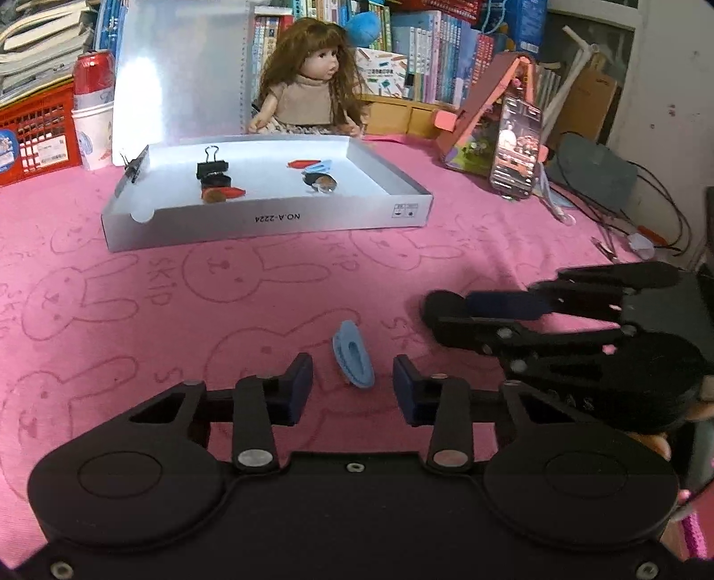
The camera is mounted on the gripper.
Input: Depth reading at the silver tray at column 268, row 221? Measure in cm. Round it. Answer in JSON.
Output: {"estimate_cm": 26}
Input: Depth reading at the small blue clip at column 353, row 356? Measure in cm. Round it. Answer in JSON.
Output: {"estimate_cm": 18}
Input: Depth reading at the stand at column 477, row 105? Measure in cm. Round it. Answer in JSON.
Output: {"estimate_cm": 49}
Input: Depth reading at the black binder clip at column 212, row 165? Measure in cm. Round it. Answer in JSON.
Output: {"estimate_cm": 34}
Input: Depth reading at the doll at column 310, row 85? Measure in cm. Round it. Answer in JSON.
Output: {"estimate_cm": 46}
Input: Depth reading at pixel column 126, row 128? Measure in cm. Round it. Answer in JSON.
Output: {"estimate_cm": 36}
Input: Give me the depth of pixel column 157, row 105. Measure in cm. Round it. Answer in JSON.
Output: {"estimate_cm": 39}
Input: I'm trying to figure out if pixel column 406, row 150 or pixel column 283, row 418 is closer to the camera. Which? Answer in JSON.
Output: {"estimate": "pixel column 283, row 418"}
